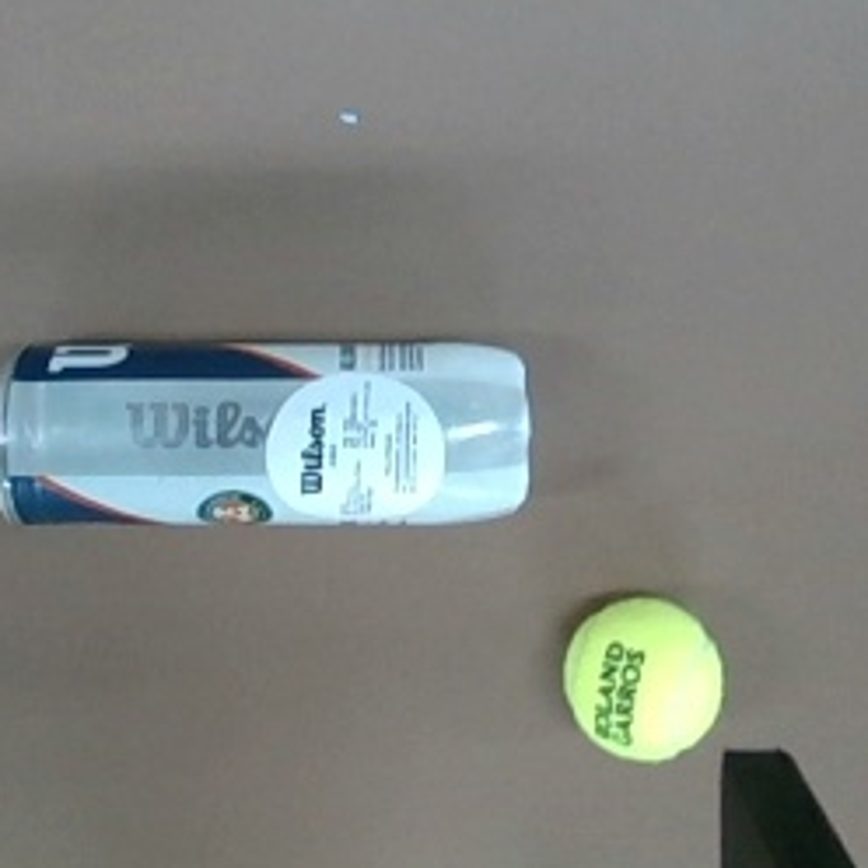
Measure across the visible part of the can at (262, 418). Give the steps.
Physical size ≈ 7.1 cm
Edge pixels: (262, 344), (262, 523)
Apparent size = 523 - 344 = 179 px
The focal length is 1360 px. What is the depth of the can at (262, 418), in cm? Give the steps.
Distance from the camera = focal length · physical size / apparent size = 1360 · 7.1 / 179 = 53.9 cm
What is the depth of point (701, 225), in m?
0.589
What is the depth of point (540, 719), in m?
0.637
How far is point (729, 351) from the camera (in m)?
0.601
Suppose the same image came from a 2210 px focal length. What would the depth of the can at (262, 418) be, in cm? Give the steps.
Distance from the camera = focal length · physical size / apparent size = 2210 · 7.1 / 179 = 87.7 cm
